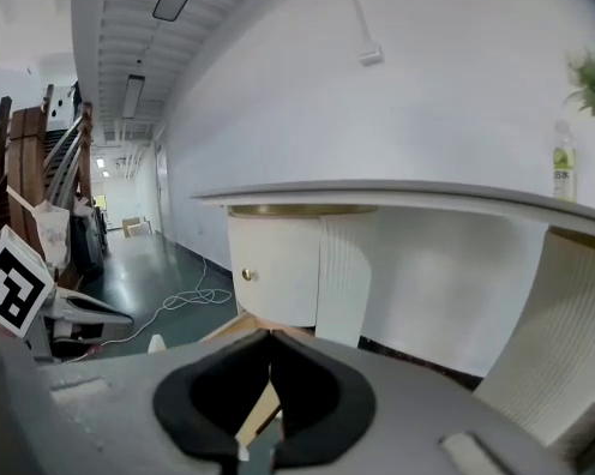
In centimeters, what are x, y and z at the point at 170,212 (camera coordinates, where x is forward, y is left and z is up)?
(256.6, 209.0, 43.1)

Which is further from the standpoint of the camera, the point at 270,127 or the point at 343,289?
the point at 270,127

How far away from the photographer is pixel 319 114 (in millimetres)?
776

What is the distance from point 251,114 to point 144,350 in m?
1.578

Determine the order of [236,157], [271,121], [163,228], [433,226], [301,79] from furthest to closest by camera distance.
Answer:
[163,228]
[236,157]
[271,121]
[301,79]
[433,226]

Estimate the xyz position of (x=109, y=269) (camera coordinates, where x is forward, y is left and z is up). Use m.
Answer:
(1.620, 2.448, -0.410)

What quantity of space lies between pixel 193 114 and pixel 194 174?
677 mm

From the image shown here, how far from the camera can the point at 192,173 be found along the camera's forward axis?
5.744 feet

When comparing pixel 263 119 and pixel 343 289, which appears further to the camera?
pixel 263 119

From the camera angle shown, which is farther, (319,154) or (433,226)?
(319,154)

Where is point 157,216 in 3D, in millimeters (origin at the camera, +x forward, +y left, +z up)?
(3398, 3162, 511)

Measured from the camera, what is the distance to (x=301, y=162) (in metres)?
0.892

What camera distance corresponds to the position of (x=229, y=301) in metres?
1.235

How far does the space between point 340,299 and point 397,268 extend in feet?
1.472

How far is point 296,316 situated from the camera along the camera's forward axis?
0.354m

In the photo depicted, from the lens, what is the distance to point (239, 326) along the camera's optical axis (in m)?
0.472

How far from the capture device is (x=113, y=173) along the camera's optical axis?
3729mm

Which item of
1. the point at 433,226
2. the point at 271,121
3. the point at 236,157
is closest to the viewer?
the point at 433,226

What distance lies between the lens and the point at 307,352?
80 millimetres

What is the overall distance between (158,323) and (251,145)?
133.5cm

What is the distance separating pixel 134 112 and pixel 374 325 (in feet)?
12.704

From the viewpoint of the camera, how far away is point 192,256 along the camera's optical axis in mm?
2164

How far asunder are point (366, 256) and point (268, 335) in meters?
0.320
